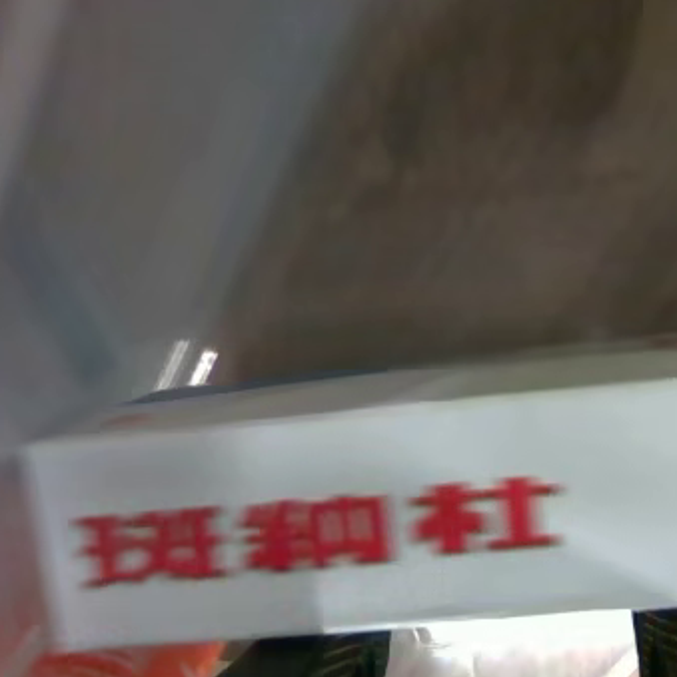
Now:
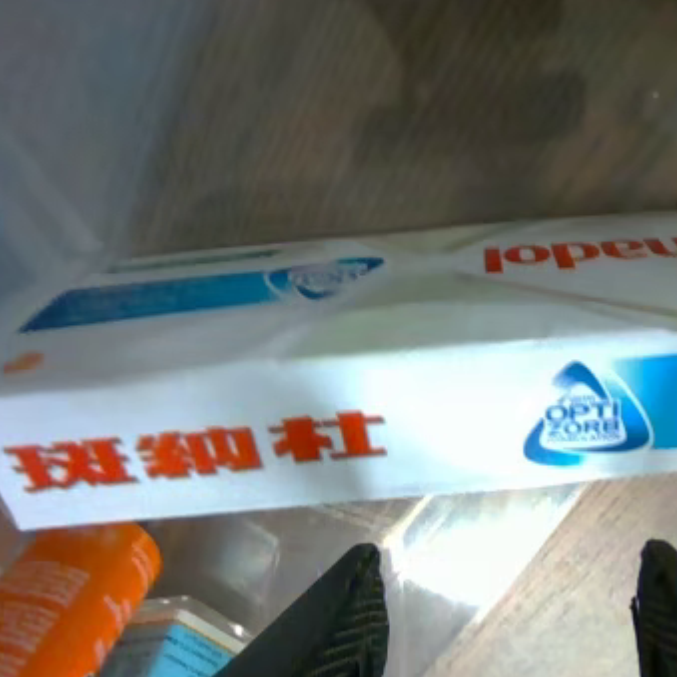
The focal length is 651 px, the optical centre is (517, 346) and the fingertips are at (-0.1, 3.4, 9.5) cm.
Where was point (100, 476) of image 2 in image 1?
[186, 566]
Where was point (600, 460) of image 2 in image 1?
out of view
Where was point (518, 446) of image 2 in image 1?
out of view
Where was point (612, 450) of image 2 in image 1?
out of view
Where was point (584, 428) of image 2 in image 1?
out of view
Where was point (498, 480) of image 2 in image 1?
out of view
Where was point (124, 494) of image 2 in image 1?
[211, 595]
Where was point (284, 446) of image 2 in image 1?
[426, 527]
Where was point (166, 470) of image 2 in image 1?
[270, 559]
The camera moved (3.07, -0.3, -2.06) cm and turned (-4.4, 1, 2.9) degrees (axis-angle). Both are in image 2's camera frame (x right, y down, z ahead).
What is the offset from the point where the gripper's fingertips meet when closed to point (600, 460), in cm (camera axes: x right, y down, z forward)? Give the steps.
In image 1: out of view, so can't triangulate
Estimated depth ≈ 8.9 cm
Right of the camera = (x − centre x) × depth / focal length = (600 − 517) × 8.9 / 651 = 1.1 cm
Down from the camera = (y − centre y) × depth / focal length = (460 − 346) × 8.9 / 651 = 1.6 cm
From the fingertips = (right, down, depth) − fingertips = (1.1, 1.6, 8.9) − (-0.1, 3.4, 9.5) = (1.2, -1.8, -0.6) cm
Would closing now pinch that exact spot? no
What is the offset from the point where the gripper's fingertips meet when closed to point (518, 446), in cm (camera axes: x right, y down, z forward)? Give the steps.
In image 1: out of view, so can't triangulate
Estimated depth ≈ 8.7 cm
Right of the camera = (x − centre x) × depth / focal length = (518 − 517) × 8.7 / 651 = 0.0 cm
Down from the camera = (y − centre y) × depth / focal length = (446 − 346) × 8.7 / 651 = 1.3 cm
From the fingertips = (right, down, depth) − fingertips = (0.0, 1.3, 8.7) − (-0.1, 3.4, 9.5) = (0.1, -2.1, -0.8) cm
Would closing now pinch that exact spot? no
